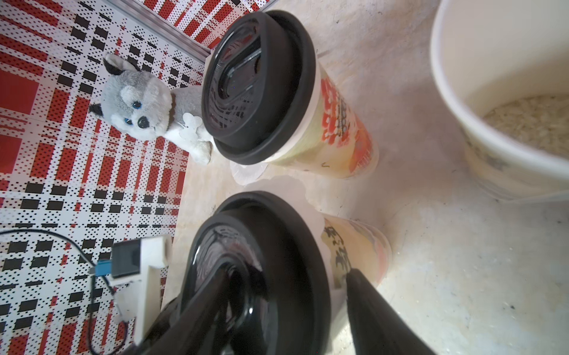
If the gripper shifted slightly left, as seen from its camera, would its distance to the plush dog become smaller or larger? smaller
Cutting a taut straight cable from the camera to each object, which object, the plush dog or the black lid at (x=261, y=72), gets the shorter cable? the black lid
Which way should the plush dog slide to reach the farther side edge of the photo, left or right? right
